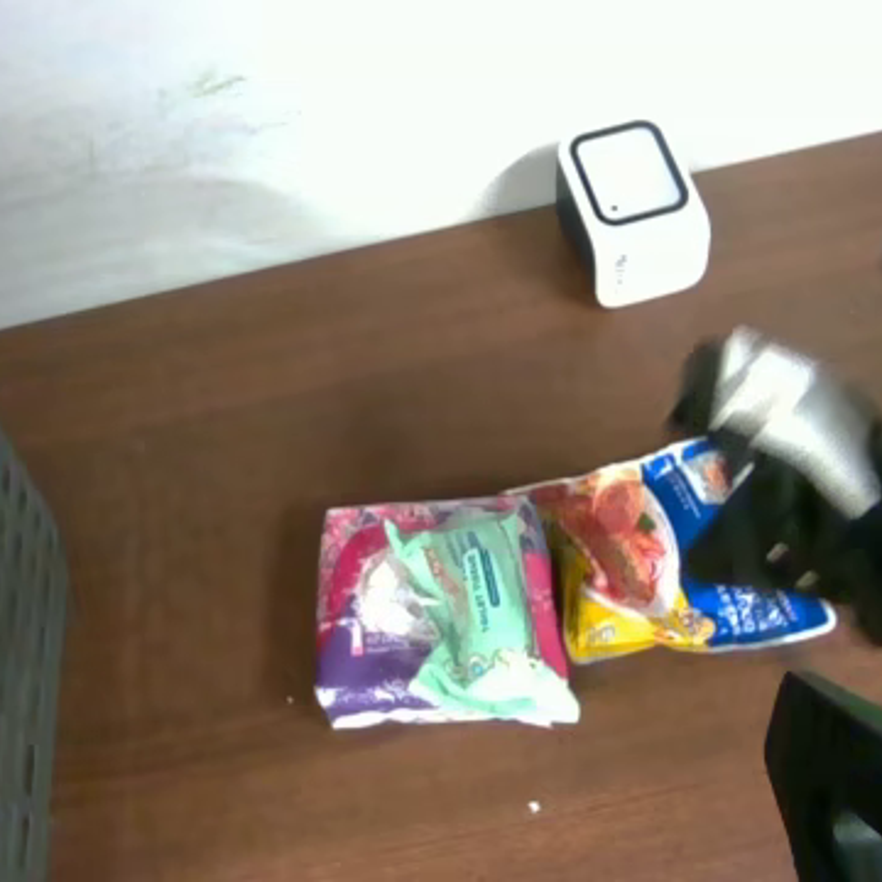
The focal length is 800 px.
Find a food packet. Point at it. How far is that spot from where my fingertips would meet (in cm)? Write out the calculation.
Where the fingertips would meet: at (374, 725), depth: about 9.5 cm
Food packet: at (628, 513), depth: about 47.6 cm
Forward = object depth - fingertip depth = 47.6 - 9.5 = 38.1 cm
Right of the fingertips: about 14.8 cm
Down from the fingertips: about 0.8 cm
Total distance = sqrt(forward^2 + right^2 + down^2) = sqrt(38.1^2 + 14.8^2 + 0.8^2) = 40.9 cm
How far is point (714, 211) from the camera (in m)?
0.672
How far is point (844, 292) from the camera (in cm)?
60.0
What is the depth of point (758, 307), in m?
0.604
